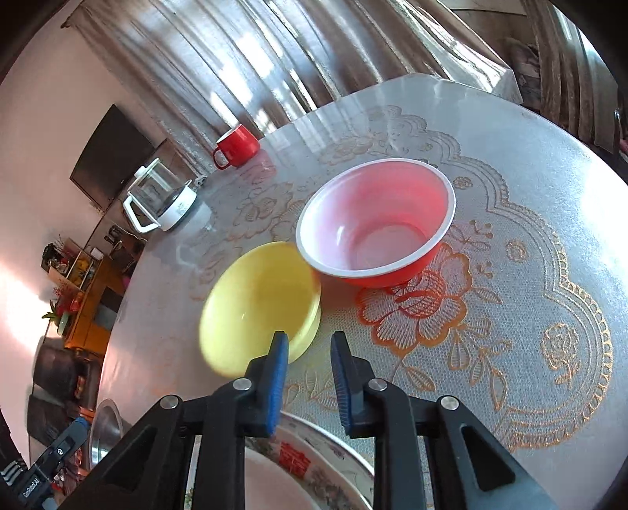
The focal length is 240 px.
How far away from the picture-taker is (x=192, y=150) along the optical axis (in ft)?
4.907

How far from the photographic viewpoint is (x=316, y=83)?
1234 millimetres

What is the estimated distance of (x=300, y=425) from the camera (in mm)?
111

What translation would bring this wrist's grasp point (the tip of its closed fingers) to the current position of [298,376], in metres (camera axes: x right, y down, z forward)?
(-0.008, 0.041, 0.042)

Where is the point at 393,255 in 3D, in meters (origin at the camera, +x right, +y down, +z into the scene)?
(0.070, -0.015, 0.189)

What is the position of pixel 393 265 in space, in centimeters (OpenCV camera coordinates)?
(4.5, -0.5, 12.3)

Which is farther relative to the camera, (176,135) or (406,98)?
(176,135)

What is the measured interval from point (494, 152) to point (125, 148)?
2.308m

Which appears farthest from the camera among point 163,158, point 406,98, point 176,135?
point 163,158

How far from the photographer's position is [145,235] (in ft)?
6.521

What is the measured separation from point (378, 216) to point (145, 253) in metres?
0.671

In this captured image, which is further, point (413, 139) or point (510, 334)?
point (413, 139)

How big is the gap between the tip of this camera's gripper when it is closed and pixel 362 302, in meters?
0.068

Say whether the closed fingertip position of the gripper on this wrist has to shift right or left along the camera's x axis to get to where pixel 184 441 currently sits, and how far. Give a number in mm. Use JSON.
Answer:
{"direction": "left", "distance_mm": 41}

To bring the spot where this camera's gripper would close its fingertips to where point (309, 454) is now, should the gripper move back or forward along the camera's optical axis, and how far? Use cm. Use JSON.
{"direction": "back", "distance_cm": 3.1}

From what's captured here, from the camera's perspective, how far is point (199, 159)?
5.105ft

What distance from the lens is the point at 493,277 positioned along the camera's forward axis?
0.135m

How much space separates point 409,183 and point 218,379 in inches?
9.59

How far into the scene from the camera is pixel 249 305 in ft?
0.703

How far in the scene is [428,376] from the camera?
0.127 m

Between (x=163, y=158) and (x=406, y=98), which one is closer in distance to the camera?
(x=406, y=98)

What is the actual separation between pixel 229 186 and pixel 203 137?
1384 millimetres

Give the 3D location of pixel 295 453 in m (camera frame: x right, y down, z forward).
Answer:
(-0.007, 0.095, 0.102)

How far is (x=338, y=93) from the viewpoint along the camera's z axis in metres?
1.277

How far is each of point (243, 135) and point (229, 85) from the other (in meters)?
1.195

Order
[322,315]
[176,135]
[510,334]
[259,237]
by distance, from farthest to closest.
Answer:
[176,135]
[259,237]
[322,315]
[510,334]

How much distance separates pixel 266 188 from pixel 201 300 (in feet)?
0.692
